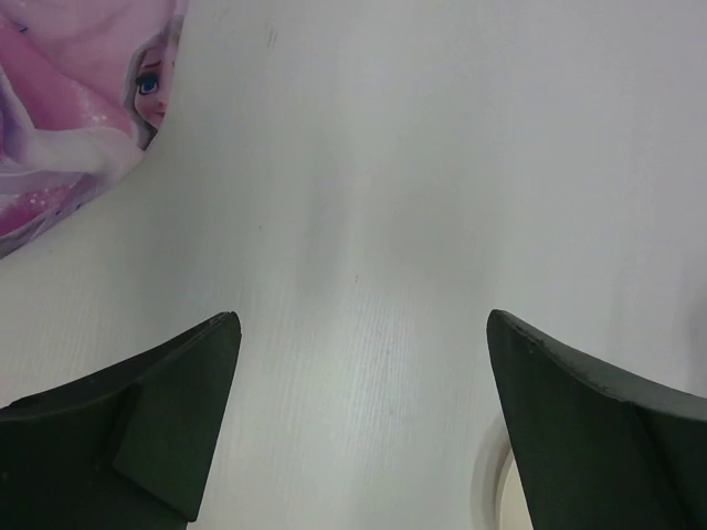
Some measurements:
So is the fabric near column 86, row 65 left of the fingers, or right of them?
left

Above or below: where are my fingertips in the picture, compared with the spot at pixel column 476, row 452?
above

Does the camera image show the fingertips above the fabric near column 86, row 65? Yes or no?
no

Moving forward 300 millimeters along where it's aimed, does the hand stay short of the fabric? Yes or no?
no

